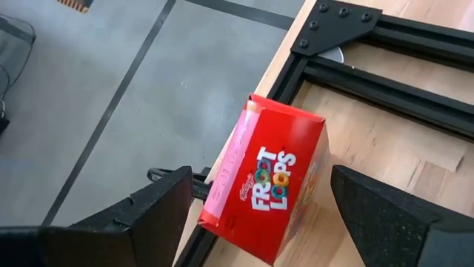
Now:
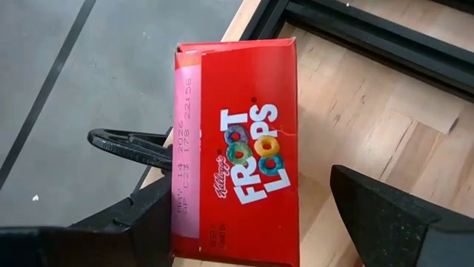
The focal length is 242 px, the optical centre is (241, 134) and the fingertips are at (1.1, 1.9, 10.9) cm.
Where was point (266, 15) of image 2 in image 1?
[288, 77]
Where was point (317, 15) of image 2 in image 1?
[329, 76]
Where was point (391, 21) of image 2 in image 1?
[393, 79]
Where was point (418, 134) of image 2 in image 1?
[427, 172]
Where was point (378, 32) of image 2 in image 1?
[381, 88]
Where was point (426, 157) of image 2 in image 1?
[437, 193]
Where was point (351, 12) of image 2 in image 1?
[358, 74]
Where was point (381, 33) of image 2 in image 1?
[386, 90]
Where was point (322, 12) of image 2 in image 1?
[333, 74]
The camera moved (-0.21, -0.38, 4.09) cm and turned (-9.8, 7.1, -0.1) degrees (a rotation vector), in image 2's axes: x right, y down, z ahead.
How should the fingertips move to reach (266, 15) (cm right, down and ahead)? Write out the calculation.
Match in image 1: (288, 77)
Lens distortion: small
With the camera's turn undone = (288, 77) rotated by (9.8, -7.1, 0.1) degrees = (259, 32)
Parallax in y = 32 - 15 = 17 px
Pixels from centre = 32 - 134 = -102 px
Depth = (focal length · move down - pixels from centre · move ahead) / parallax = (242 · (-0.38) - (-102) · 4.09) / 17 = (-91.96 - (-417.18)) / 17 = 325.22 / 17 = 19.1 cm
Right of the camera = (x - centre x) · depth / focal length = (266 - 241) · 19.1 / 242 = 2.0 cm
Down from the camera = (y - centre y) · depth / focal length = (15 - 134) · 19.1 / 242 = -9.4 cm
From the fingertips = (right, down, depth) - fingertips = (2.0, -9.4, 19.1) - (1.1, 1.9, 10.9) = (0.9, -11.3, 8.2) cm
Between the fingers? no
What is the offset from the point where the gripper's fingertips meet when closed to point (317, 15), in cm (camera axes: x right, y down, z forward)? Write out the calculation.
Match in image 1: (329, 76)
Lens distortion: small
With the camera's turn undone = (329, 76) rotated by (9.8, -7.1, 0.1) degrees = (300, 33)
Parallax in y = 33 - 15 = 18 px
Pixels from centre = 33 - 134 = -101 px
Depth = (focal length · move down - pixels from centre · move ahead) / parallax = (242 · (-0.38) - (-101) · 4.09) / 18 = (-91.96 - (-413.09)) / 18 = 321.13 / 18 = 17.8 cm
Right of the camera = (x - centre x) · depth / focal length = (317 - 241) · 17.8 / 242 = 5.6 cm
Down from the camera = (y - centre y) · depth / focal length = (15 - 134) · 17.8 / 242 = -8.8 cm
From the fingertips = (right, down, depth) - fingertips = (5.6, -8.8, 17.8) - (1.1, 1.9, 10.9) = (4.5, -10.7, 6.9) cm
Between the fingers? no
